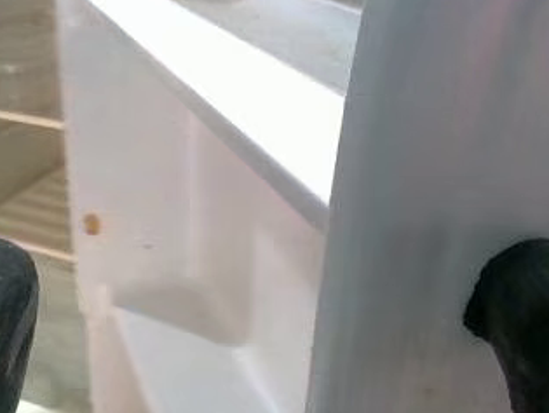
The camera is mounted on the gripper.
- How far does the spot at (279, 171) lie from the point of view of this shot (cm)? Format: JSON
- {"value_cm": 14.2}
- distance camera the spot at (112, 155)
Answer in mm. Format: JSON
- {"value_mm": 438}
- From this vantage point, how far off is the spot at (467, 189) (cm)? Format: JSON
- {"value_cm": 9.5}
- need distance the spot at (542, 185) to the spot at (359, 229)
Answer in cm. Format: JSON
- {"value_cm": 2.5}
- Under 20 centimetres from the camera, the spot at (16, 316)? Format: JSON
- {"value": true}
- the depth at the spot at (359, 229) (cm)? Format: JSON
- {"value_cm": 9.5}
